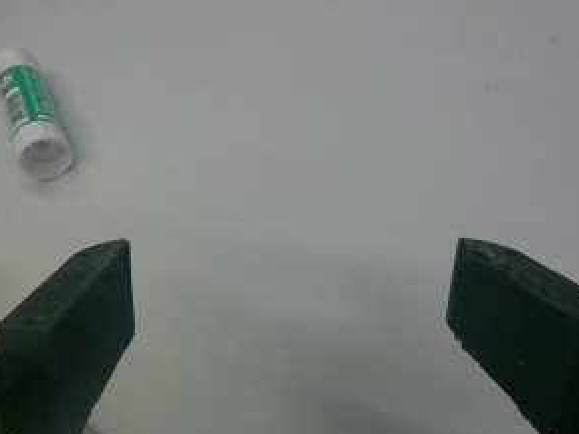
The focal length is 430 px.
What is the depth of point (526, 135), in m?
0.186
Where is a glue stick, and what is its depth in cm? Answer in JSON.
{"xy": [40, 139], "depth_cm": 20.1}
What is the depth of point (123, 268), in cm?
9.1
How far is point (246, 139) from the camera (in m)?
0.212
